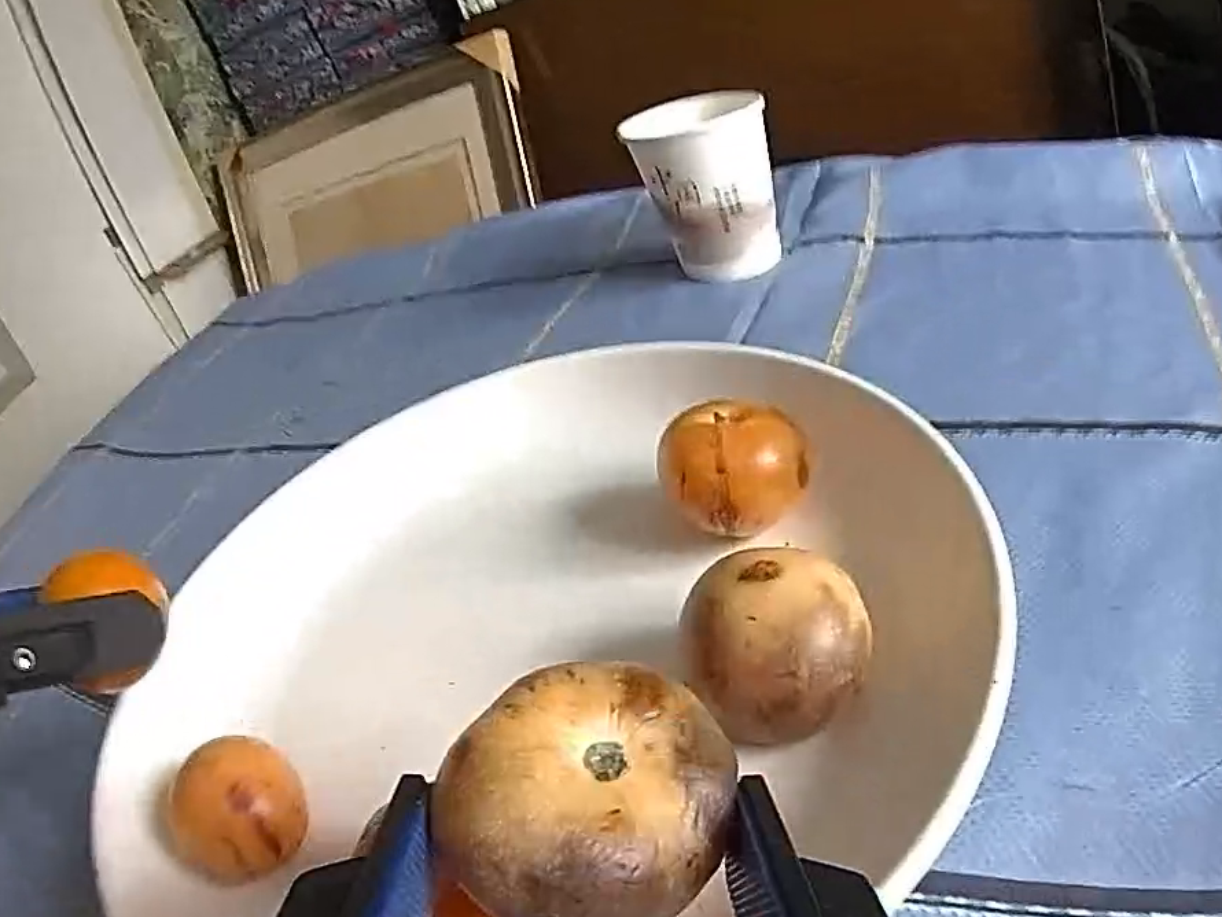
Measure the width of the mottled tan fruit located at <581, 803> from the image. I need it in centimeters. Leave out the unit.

4.3

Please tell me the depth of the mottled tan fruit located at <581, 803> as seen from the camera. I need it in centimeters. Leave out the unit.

10.7

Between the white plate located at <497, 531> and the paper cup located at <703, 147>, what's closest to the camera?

white plate

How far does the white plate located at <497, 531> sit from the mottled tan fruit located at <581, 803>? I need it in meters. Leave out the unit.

0.193

